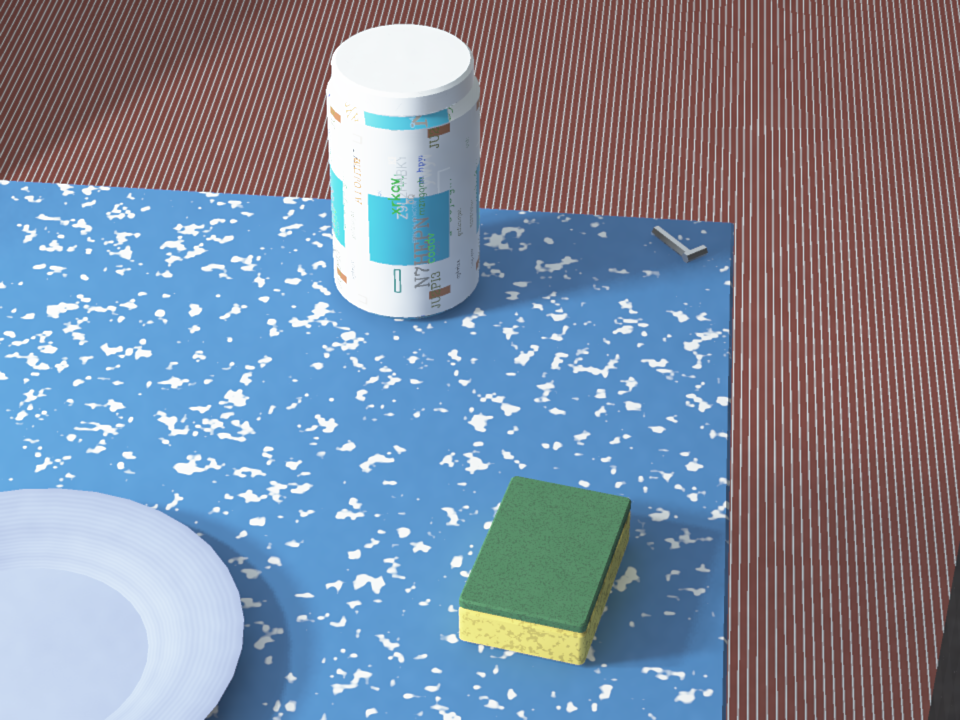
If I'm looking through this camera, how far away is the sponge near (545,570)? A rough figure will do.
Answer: approximately 43 inches
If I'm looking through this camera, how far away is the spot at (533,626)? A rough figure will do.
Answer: approximately 42 inches
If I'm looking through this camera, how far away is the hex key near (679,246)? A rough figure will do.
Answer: approximately 53 inches
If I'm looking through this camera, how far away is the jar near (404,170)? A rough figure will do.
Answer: approximately 49 inches
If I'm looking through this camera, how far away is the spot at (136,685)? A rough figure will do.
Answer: approximately 42 inches
